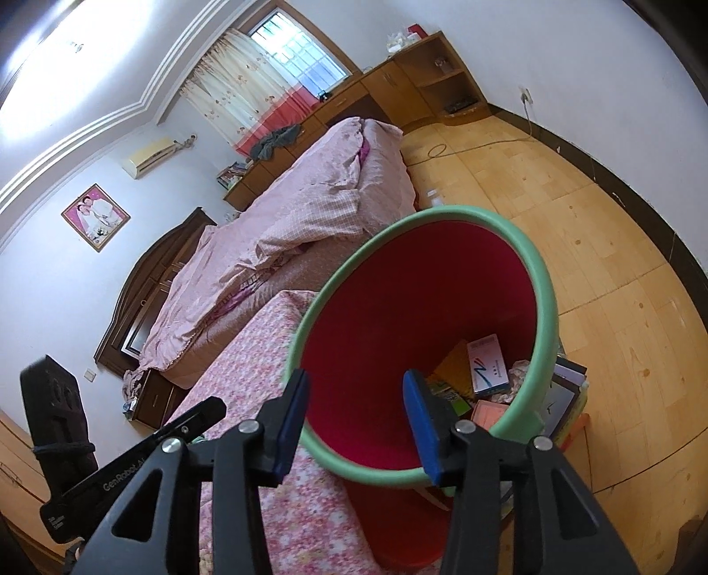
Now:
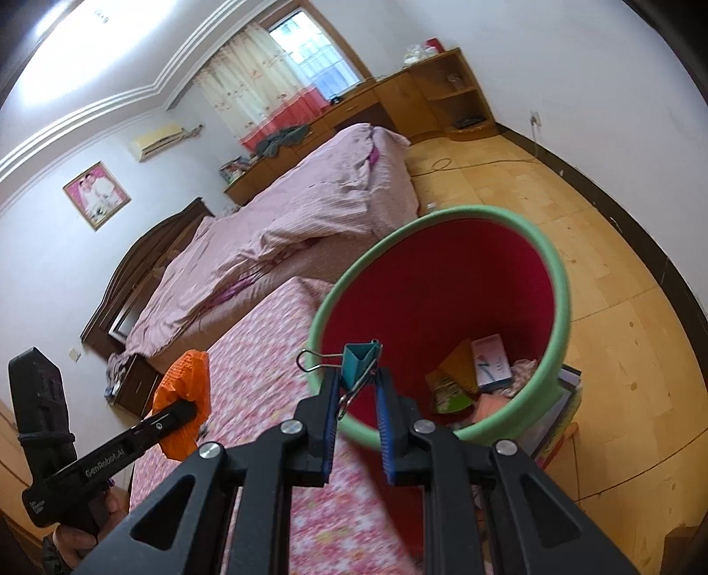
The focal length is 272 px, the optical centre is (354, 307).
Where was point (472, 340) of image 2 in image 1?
[468, 342]
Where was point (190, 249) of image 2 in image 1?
[194, 260]
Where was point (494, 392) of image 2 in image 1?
[492, 397]
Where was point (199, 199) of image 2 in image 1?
[199, 209]
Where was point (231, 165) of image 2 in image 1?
[227, 172]
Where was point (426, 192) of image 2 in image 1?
[424, 180]
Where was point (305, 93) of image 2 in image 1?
[293, 92]
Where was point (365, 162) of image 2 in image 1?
[355, 159]
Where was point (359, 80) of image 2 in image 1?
[346, 74]
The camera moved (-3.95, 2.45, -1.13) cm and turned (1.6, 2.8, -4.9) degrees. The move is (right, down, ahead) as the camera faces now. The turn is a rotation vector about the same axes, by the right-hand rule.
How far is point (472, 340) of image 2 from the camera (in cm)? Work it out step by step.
In image 1: (468, 342)
Lens distortion: too large to triangulate
Depth ≈ 40.1 cm
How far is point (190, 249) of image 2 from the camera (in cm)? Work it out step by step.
In image 1: (194, 260)
Lens distortion: too large to triangulate
Depth ≈ 215.9 cm
